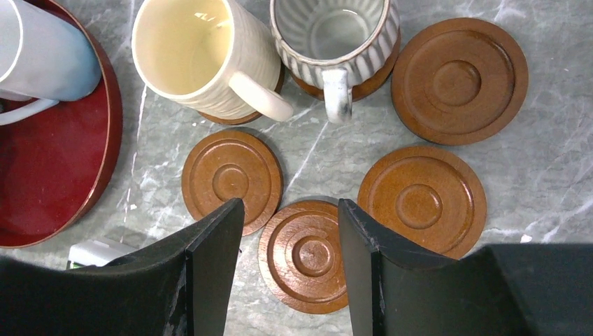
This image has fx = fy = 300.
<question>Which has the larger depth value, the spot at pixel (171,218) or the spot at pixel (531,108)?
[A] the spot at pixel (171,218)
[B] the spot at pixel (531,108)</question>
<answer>[A] the spot at pixel (171,218)</answer>
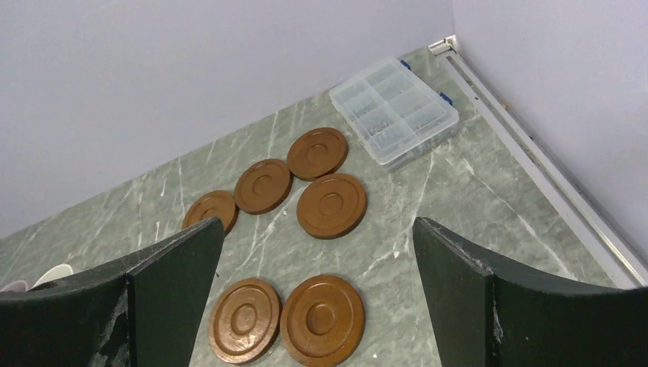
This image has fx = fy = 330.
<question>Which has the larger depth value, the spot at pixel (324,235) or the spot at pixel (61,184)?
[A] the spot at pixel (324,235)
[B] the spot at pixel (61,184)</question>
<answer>[B] the spot at pixel (61,184)</answer>
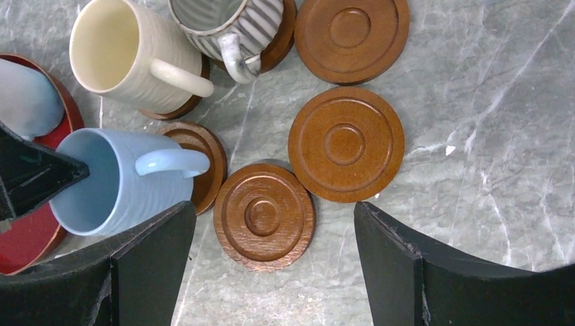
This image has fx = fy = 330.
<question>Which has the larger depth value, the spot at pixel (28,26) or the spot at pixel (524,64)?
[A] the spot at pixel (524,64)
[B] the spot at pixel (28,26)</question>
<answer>[B] the spot at pixel (28,26)</answer>
